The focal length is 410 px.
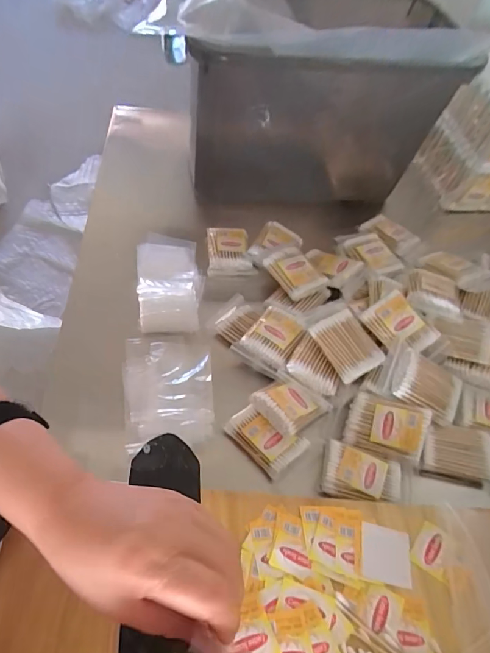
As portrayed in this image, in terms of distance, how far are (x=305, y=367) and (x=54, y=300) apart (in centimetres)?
82.9

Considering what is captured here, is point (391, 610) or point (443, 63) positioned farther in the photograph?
point (443, 63)

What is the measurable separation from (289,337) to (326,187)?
1.033 feet

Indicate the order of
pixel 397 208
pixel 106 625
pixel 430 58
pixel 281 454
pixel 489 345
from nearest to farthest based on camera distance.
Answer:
1. pixel 106 625
2. pixel 281 454
3. pixel 489 345
4. pixel 430 58
5. pixel 397 208

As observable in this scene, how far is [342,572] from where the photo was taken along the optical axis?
30.6cm

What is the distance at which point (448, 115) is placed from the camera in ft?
2.511

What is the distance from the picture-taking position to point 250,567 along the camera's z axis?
29.5 cm

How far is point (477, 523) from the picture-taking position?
13.85 inches

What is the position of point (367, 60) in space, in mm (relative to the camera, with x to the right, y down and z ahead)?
(128, -294, 555)

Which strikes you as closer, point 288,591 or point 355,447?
point 288,591

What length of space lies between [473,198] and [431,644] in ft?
2.110

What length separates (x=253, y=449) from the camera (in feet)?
1.331

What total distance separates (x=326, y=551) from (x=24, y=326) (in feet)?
2.918

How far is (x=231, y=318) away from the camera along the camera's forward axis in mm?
504

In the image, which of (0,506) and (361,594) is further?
(361,594)

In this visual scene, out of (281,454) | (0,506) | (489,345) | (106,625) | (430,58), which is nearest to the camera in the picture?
(0,506)

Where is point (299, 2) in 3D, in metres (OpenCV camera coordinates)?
(0.064, -0.452, 0.694)

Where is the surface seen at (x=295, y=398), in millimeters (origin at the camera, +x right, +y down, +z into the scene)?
(49, 81, 435)

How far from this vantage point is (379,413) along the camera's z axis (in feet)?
1.443

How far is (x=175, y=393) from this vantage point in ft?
1.318

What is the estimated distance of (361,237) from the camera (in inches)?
24.35

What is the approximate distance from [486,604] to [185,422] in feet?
0.910

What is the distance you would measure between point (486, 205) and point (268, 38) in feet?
1.465
